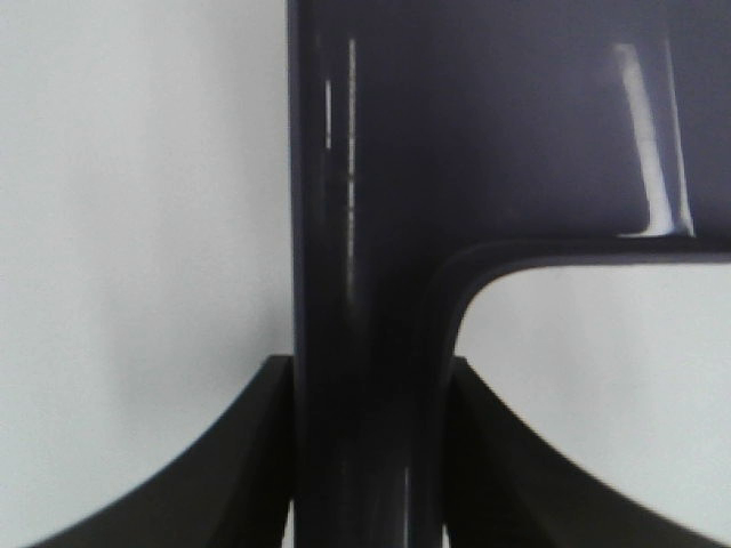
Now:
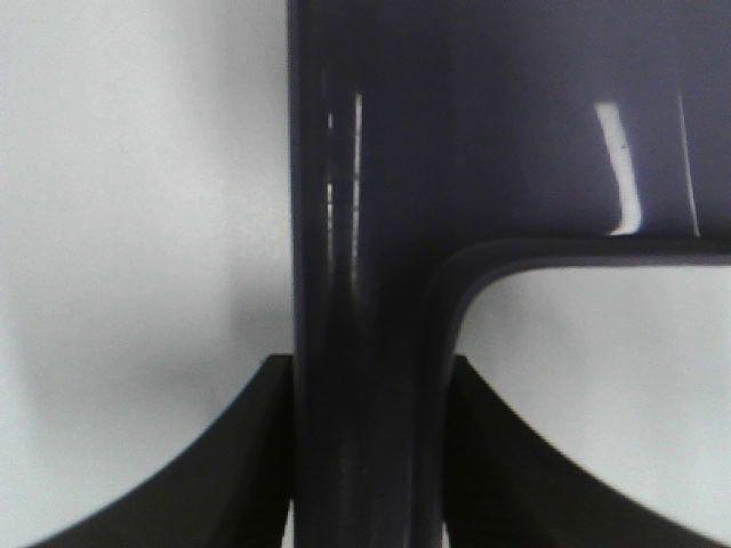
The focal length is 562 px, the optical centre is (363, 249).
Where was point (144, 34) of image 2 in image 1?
[197, 161]
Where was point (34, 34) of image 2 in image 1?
[119, 160]
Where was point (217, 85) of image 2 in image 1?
[247, 195]
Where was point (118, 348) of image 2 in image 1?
[165, 387]
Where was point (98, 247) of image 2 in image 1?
[155, 310]
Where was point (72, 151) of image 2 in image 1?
[141, 241]
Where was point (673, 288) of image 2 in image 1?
[578, 341]
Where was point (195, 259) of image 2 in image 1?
[226, 320]
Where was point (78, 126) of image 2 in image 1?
[146, 223]
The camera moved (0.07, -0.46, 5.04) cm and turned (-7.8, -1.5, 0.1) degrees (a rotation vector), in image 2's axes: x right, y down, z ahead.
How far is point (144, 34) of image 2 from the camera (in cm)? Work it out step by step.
Match in image 1: (197, 161)
Lens distortion: small
Without the rotation = (197, 161) rotated by (7.8, 1.5, -0.1) degrees = (208, 82)
Disparity in x = 208 − 144 = 64 px
Pixels from centre = 208 − 363 = -155 px
Depth = (focal length × move right − pixels from centre × move ahead) / disparity = (562 × 0.07 − (-155) × 5.04) / 64 = (39.34 − (-781.2)) / 64 = 820.54 / 64 = 12.8 cm
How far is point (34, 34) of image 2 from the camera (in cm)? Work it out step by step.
Match in image 1: (119, 160)
Lens distortion: small
Without the rotation = (119, 160) rotated by (7.8, 1.5, -0.1) degrees = (129, 81)
Disparity in x = 129 − 34 = 95 px
Pixels from centre = 129 − 363 = -234 px
Depth = (focal length × move right − pixels from centre × move ahead) / disparity = (562 × 0.07 − (-234) × 5.04) / 95 = (39.34 − (-1179.36)) / 95 = 1218.7 / 95 = 12.8 cm
